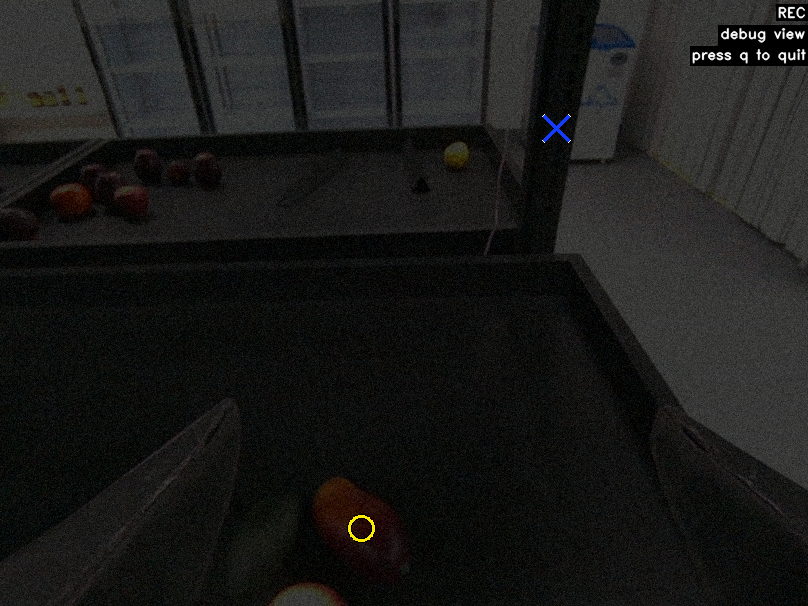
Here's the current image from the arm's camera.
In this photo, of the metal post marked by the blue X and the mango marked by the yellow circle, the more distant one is the metal post.
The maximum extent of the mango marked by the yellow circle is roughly 4.6 in.
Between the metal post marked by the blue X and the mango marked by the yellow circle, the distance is 24.0 in.
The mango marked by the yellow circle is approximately 2.5 in in width.
